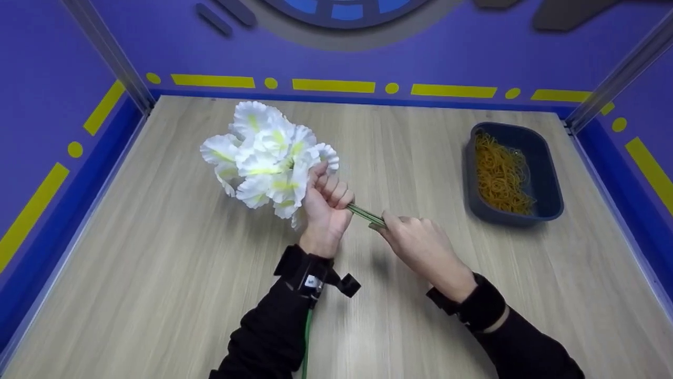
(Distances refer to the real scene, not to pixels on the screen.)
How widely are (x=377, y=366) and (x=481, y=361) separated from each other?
17.0 centimetres

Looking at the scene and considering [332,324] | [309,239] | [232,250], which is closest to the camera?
[309,239]

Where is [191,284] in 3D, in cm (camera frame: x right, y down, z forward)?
(-26.0, 18.5, 51.2)

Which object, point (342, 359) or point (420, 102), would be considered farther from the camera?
point (420, 102)

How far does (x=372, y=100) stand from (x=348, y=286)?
0.529 metres

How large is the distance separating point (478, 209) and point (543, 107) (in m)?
0.400

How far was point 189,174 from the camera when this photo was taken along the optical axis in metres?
0.643

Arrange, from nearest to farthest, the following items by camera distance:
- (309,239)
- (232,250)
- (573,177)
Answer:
(309,239), (232,250), (573,177)

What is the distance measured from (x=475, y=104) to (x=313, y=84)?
44.2cm

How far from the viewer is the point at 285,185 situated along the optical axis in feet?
1.435

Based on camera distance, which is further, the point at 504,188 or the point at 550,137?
the point at 550,137

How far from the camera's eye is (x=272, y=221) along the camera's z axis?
1.912 ft

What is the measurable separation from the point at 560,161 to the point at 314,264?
660mm

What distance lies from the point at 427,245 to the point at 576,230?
0.408m

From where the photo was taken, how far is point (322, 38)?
0.637 meters

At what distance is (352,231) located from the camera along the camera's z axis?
1.883 feet

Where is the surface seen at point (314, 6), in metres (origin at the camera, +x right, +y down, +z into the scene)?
(-0.038, -0.373, 0.582)

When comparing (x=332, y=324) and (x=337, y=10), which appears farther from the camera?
(x=337, y=10)

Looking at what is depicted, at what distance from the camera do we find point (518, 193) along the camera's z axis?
2.002ft

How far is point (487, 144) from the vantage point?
0.662m

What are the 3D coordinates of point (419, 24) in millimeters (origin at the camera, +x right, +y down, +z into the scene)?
(189, -348, 607)

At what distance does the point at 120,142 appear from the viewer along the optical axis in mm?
749

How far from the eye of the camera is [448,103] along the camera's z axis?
76.1cm
